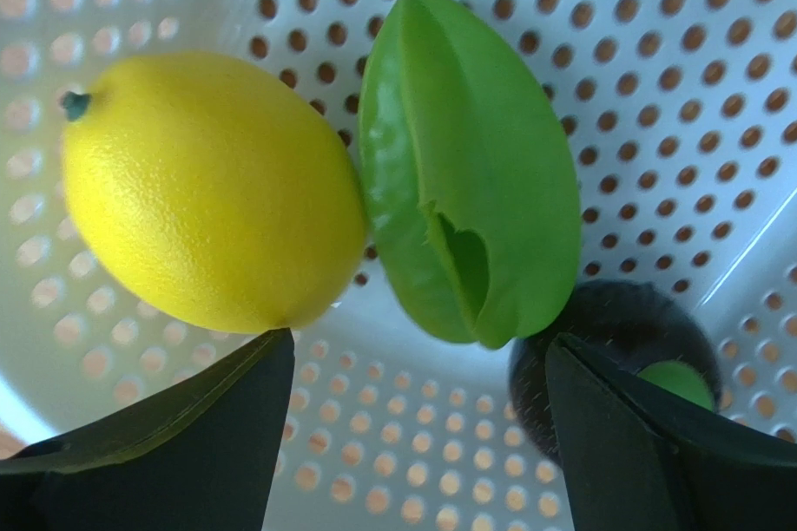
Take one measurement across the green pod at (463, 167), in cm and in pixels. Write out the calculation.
Real size ≈ 5.4 cm
Edge pixels: (361, 186), (569, 148)
Size in pixels = √((569 − 361)² + (186 − 148)²) = 211 px
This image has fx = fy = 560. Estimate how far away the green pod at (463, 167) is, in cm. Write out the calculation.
Depth = focal length × real size / size in pixels = 560 × 5.4 / 211 = 14.3 cm
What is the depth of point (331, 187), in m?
0.143
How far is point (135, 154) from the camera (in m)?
0.120
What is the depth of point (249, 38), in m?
0.167
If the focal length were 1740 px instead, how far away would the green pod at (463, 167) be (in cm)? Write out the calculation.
Depth = focal length × real size / size in pixels = 1740 × 5.4 / 211 = 44.5 cm
